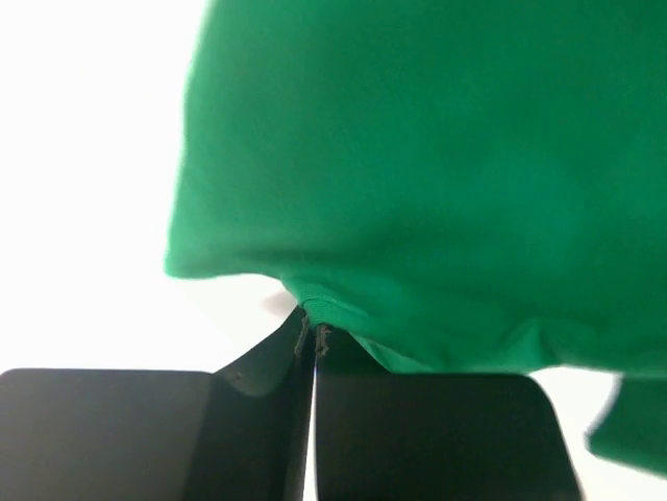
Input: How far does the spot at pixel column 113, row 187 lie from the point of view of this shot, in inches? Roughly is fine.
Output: Close to 12 in.
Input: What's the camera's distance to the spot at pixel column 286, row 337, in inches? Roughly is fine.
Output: It's roughly 4 in from the lens.
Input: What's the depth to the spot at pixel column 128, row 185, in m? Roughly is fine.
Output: Close to 0.31 m.
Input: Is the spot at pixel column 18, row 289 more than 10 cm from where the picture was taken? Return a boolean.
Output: true
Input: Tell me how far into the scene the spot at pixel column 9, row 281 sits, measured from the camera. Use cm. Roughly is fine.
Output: It's about 26 cm away.
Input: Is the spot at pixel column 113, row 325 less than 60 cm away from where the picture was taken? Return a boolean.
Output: true
